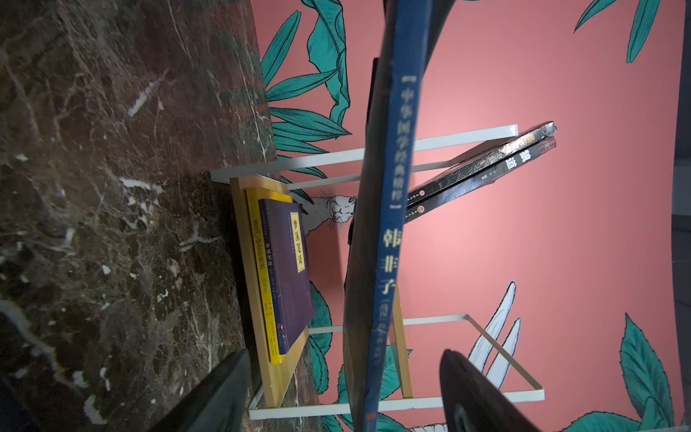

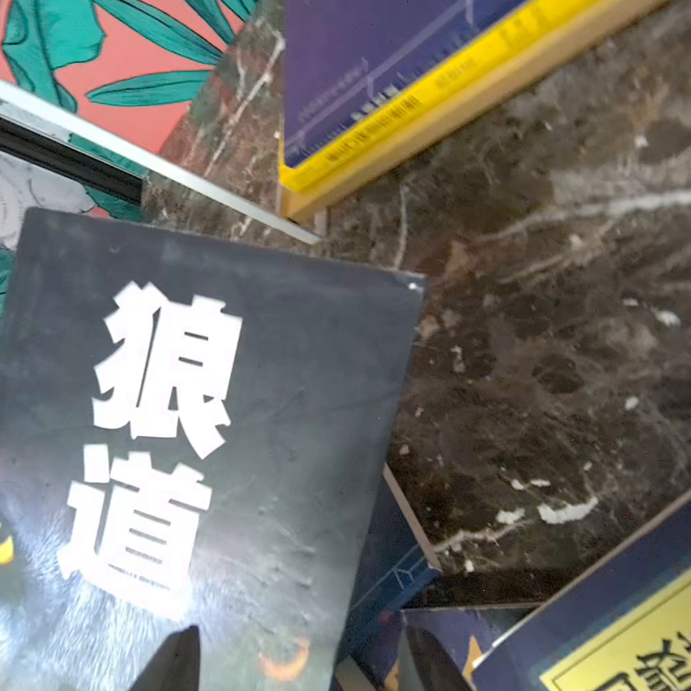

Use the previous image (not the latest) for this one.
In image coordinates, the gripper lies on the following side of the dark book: left.
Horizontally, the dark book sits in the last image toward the left.
